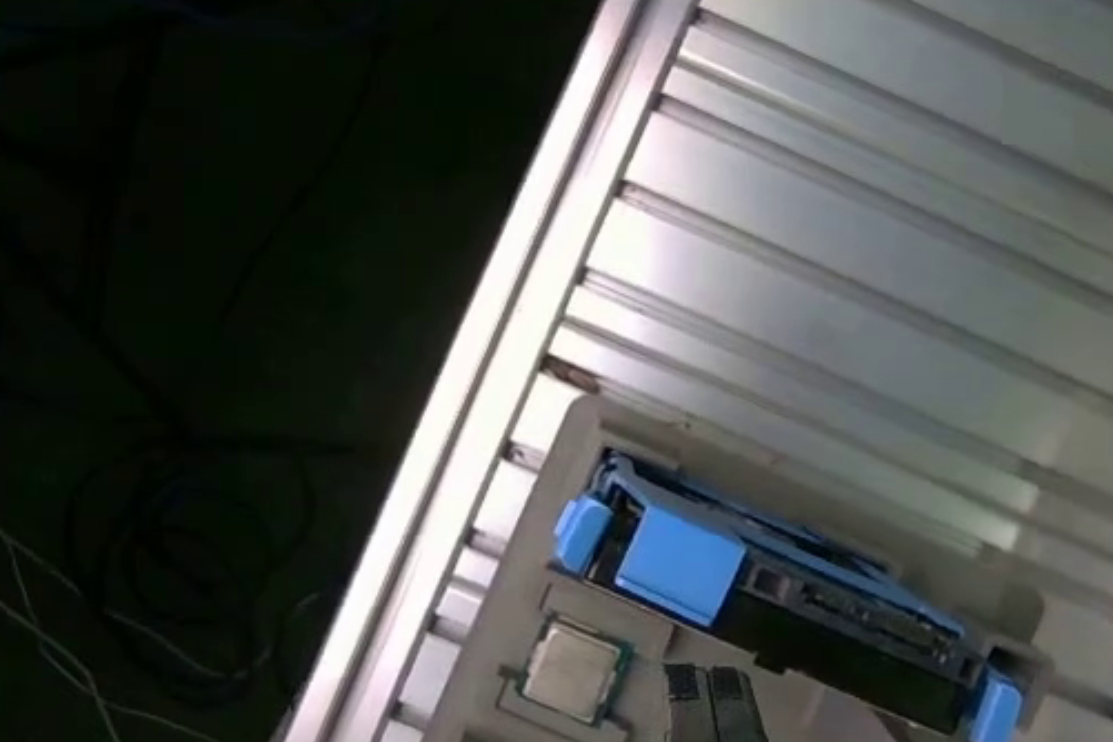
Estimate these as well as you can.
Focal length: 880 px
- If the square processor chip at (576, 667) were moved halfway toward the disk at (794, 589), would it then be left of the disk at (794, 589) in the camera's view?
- Yes
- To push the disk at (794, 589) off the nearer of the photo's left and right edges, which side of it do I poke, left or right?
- Left
